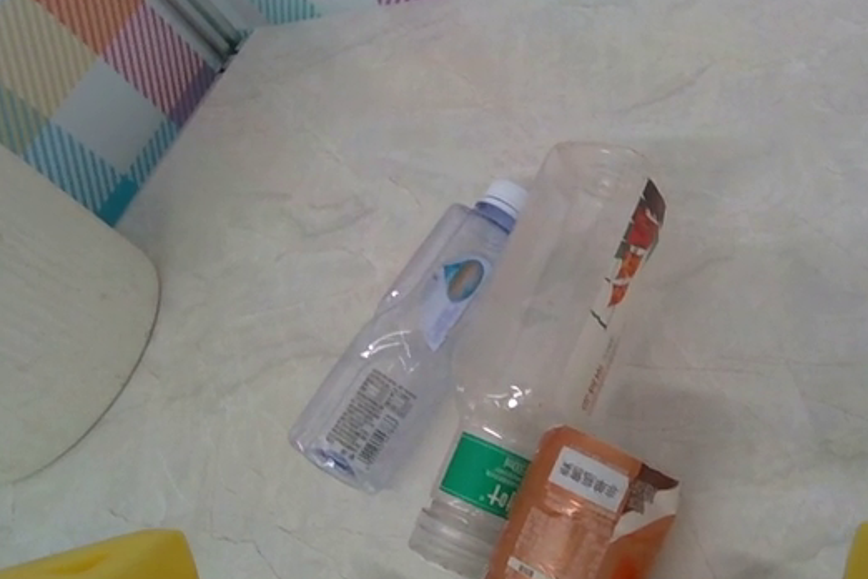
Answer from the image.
Q1. Is a rightward move of the green label required to bring it in line with the stationary gripper?
A1. Yes.

Q2. fingertips short of the blue-capped bottle after moving the gripper 3.6 inches forward?
A2. Yes.

Q3. which way from the blue-capped bottle is the gripper in the image, left or right?
A3. right

Q4. After a forward step of 9 inches, would the gripper's fingertips sit short of the green label?
A4. No.

